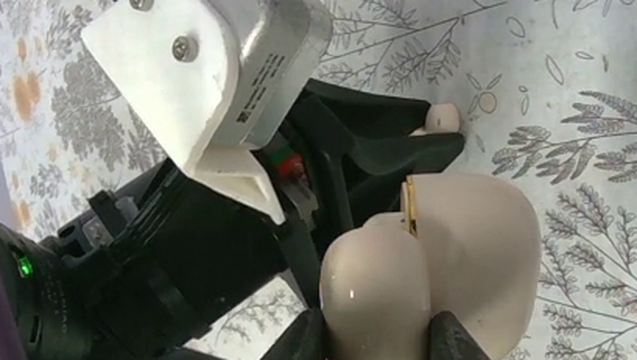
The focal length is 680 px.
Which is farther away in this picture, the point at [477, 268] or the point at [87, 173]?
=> the point at [87, 173]
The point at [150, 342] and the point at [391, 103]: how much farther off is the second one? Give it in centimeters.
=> 6.3 cm
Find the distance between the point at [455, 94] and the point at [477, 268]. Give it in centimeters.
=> 17.6 cm
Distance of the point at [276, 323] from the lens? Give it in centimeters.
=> 44.7 cm
